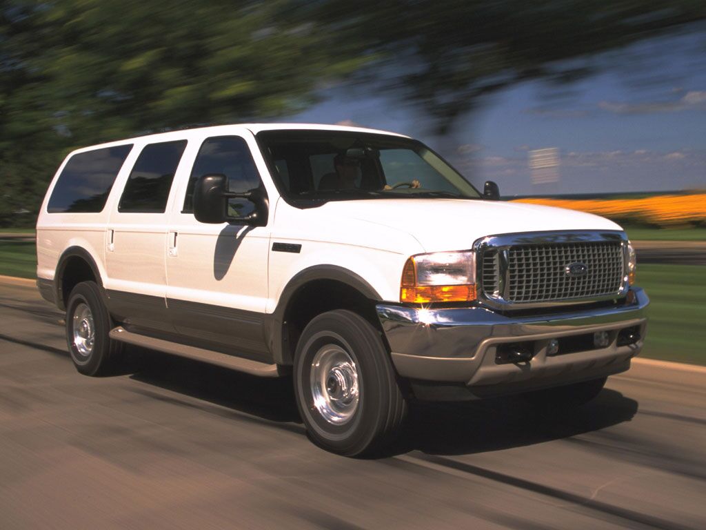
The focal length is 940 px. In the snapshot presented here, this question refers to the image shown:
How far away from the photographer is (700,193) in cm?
3662

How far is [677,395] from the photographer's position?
685 centimetres

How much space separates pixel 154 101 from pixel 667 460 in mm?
10863

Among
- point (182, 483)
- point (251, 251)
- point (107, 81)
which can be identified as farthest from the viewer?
point (107, 81)

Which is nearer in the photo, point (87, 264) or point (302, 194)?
point (302, 194)

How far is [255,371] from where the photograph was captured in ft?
19.8

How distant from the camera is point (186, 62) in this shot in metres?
13.7

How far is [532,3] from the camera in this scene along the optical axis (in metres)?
10.8

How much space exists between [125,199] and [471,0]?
17.5ft

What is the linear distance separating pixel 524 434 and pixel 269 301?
181 centimetres

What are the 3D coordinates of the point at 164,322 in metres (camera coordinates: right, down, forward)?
(-1.42, 0.43, 7.11)

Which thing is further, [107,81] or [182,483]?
[107,81]

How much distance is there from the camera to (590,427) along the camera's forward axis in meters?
6.08

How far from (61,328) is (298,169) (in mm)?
5751

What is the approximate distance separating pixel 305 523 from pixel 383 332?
49.4 inches

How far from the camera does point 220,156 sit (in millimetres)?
6684

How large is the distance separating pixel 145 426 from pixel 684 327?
5.07 m

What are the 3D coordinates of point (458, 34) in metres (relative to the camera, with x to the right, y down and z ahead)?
(1.29, -2.82, 11.50)

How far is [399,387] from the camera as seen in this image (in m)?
5.20

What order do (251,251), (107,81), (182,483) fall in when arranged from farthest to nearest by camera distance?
(107,81)
(251,251)
(182,483)

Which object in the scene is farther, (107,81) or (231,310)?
(107,81)

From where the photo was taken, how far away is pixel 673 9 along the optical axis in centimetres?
1050

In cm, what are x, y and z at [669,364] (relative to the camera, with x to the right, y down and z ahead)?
(246, 77, 733)
